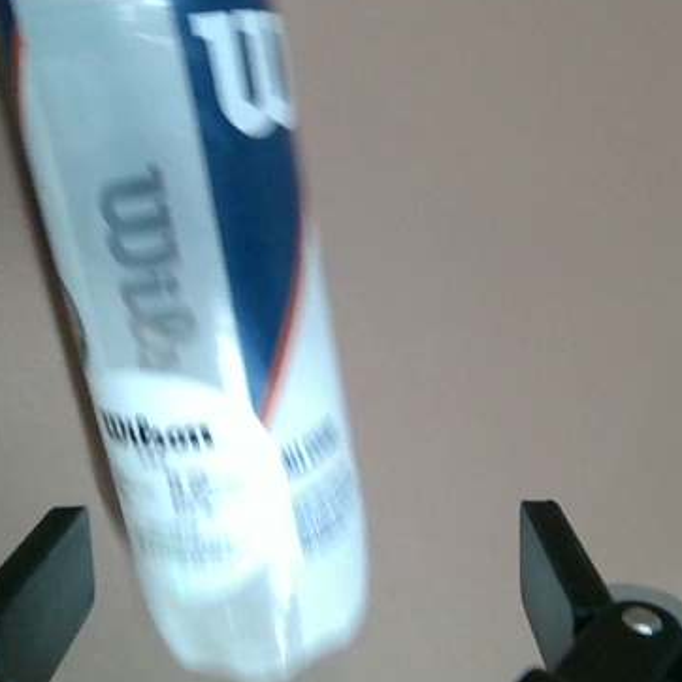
### Suppose you drive the end effector forward by 0.02m. Would you still come up short of the can?
yes

### In the wrist-mounted camera's picture, how far above or below the tool's aim does the can appear in meters?
0.112m up

### Exercise: find the lateral displacement from the fingertips to the can. (Unit: meters)
0.042m to the left

